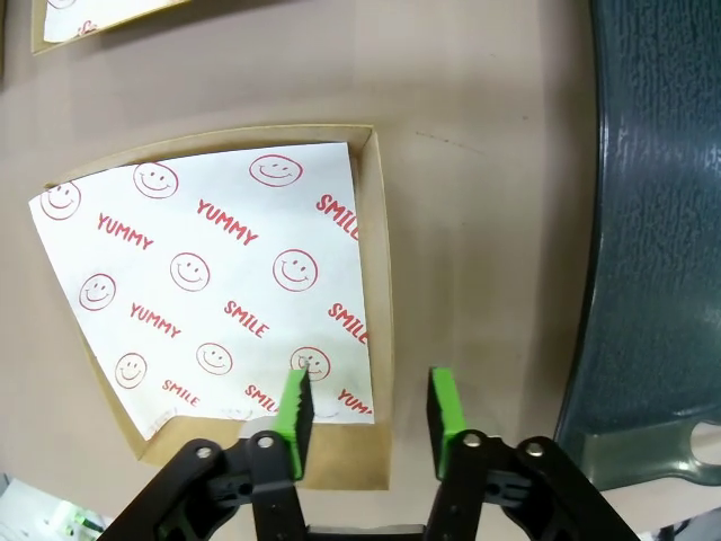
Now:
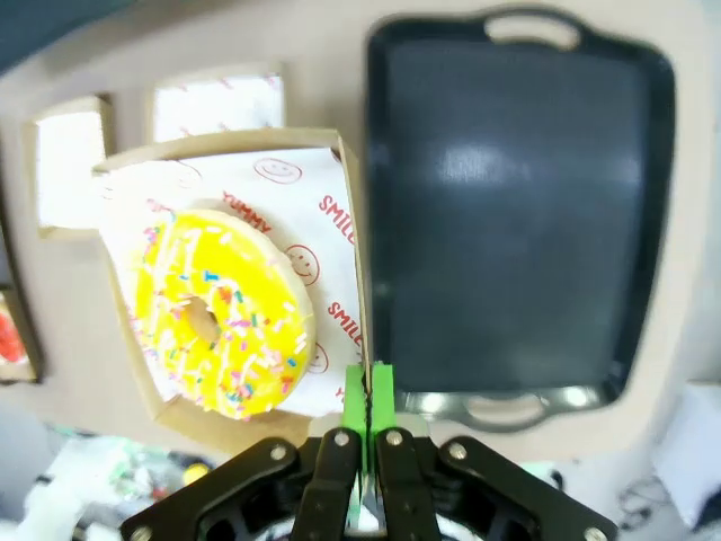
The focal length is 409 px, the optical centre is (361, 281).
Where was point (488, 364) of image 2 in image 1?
out of view
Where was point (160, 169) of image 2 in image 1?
moved
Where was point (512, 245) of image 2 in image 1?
out of view
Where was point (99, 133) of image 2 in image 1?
out of view
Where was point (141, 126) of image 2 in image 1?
out of view
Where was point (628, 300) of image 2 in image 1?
out of view
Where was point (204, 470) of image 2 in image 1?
hidden
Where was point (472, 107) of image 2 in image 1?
out of view
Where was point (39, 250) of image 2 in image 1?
out of view
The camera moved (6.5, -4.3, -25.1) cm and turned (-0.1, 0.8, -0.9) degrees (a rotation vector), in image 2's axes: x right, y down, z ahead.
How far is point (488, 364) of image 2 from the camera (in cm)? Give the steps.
Match in image 1: out of view, so can't triangulate
Depth ≈ 40.6 cm
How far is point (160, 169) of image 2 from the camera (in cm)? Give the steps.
Match in image 1: it moved, so can't triangulate
Depth ≈ 14.3 cm
